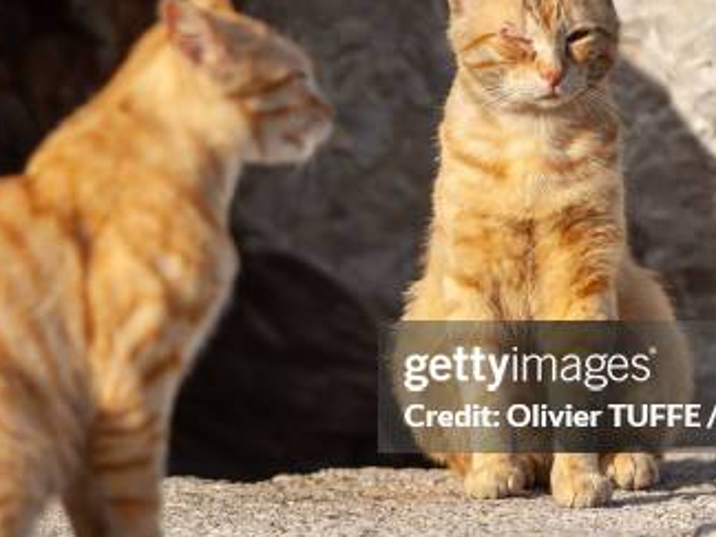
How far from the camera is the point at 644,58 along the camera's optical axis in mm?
5514

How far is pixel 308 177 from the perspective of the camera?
6.01 metres

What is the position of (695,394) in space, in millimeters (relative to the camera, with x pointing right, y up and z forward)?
(980, -366, 5699)

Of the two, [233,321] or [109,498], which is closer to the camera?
[109,498]

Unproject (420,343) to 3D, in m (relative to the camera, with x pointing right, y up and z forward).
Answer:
(0.16, -0.19, 4.89)

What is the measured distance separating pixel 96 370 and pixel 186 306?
0.17m

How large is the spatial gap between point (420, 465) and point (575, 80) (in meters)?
1.84

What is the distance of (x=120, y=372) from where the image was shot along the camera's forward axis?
2.86 metres

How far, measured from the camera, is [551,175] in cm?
457

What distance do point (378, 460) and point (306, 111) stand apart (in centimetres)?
359

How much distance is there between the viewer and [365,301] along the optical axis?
19.9 feet

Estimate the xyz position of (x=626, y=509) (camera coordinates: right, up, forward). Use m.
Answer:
(0.60, -0.54, 4.41)

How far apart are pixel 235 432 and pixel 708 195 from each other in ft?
6.54

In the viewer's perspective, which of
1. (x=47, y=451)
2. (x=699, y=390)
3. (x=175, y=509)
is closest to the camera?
(x=47, y=451)

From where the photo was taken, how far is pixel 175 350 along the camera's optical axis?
292 centimetres

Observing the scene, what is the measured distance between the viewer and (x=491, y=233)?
4.60 m

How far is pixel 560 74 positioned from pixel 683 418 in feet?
3.66

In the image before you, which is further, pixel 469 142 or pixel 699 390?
pixel 699 390

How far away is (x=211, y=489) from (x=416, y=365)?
1.99ft

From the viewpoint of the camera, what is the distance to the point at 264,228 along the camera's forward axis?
6.09 metres

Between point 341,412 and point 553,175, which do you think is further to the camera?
point 341,412

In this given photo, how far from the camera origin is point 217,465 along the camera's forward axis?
679 cm

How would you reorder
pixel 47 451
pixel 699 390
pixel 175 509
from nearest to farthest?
pixel 47 451
pixel 175 509
pixel 699 390
